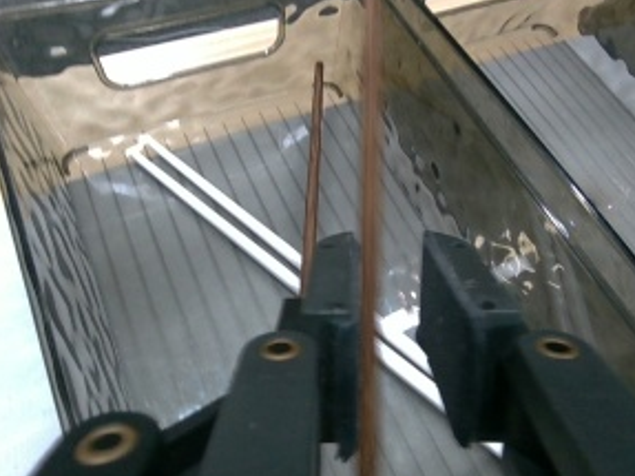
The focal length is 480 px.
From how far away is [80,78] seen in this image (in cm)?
21.2

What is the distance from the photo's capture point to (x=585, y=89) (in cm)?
29.1

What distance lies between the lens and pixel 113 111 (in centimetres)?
23.2

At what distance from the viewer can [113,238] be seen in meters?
0.219

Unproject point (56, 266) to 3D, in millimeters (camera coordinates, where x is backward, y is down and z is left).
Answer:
(-158, 9, 83)

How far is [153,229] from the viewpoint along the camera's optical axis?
222mm

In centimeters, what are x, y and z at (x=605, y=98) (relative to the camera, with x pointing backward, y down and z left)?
(-28.9, -8.8, -18.1)

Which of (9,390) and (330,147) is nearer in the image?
(9,390)

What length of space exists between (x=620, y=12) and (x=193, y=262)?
291mm

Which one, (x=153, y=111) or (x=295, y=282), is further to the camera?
(x=153, y=111)

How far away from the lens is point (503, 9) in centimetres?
28.8

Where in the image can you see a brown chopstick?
[370,195]

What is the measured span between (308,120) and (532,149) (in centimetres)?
12.8

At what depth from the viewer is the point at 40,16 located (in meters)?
0.185

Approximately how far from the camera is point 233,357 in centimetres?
19.7

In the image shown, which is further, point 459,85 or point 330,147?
point 330,147

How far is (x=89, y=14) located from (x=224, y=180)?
0.086 metres

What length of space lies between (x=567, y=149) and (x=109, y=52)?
0.240 meters
